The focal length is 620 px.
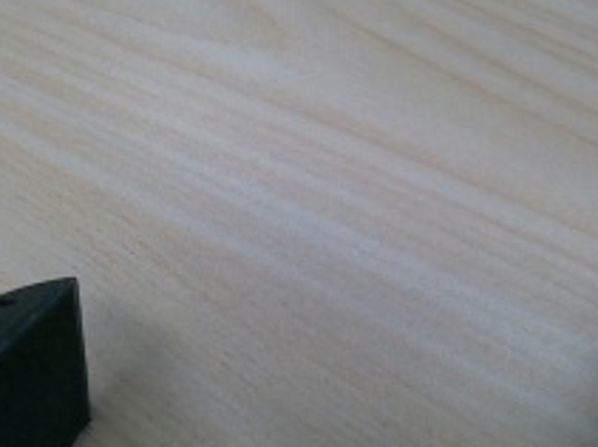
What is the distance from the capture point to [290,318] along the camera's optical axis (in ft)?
0.34

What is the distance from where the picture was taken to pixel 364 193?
11.8 centimetres

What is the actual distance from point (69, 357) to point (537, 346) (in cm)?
7.3

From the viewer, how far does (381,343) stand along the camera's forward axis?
103 millimetres

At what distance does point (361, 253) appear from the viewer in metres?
0.11

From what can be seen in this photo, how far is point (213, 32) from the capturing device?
14.0 cm

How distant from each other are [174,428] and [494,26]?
10.9cm

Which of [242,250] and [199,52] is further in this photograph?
[199,52]

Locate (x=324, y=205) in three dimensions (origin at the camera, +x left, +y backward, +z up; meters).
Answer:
(-0.005, -0.117, 0.003)

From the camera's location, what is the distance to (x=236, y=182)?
120mm

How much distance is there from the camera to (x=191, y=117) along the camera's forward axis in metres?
0.13

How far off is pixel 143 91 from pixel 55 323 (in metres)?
0.07

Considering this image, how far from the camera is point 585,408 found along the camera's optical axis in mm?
96

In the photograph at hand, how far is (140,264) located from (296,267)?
0.092ft

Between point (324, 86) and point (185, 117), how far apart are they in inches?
1.17

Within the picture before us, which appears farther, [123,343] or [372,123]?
[372,123]

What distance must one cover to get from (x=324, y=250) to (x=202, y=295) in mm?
23

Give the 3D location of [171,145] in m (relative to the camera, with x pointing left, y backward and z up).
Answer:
(0.025, -0.125, 0.015)

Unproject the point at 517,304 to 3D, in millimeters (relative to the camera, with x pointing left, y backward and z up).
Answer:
(-38, -106, -14)

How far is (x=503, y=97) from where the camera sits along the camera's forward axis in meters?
0.13

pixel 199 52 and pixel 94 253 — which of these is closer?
pixel 94 253
